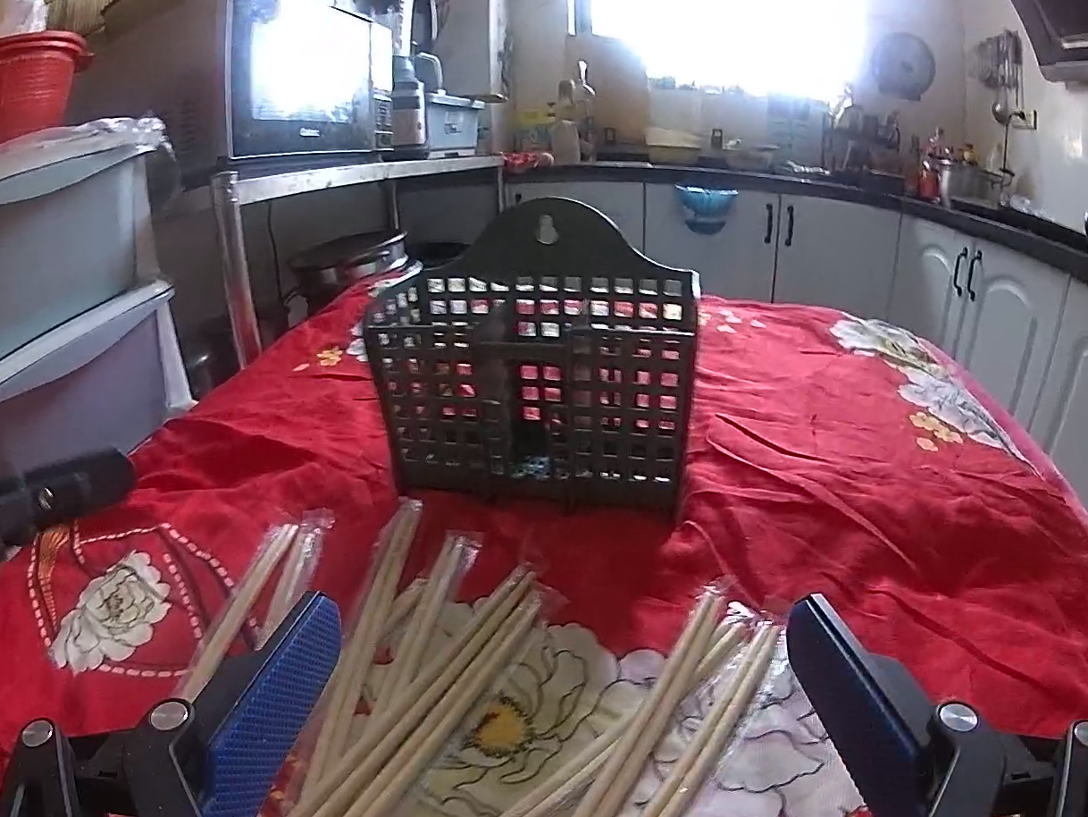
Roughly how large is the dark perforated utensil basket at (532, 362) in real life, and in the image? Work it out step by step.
Real span ≈ 17.3 cm
Edges: (517, 494), (541, 199)
Span in pixels = √((541 − 517)² + (494 − 199)²) = 296 px
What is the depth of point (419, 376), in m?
0.291
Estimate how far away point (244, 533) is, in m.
0.284
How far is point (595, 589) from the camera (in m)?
0.253
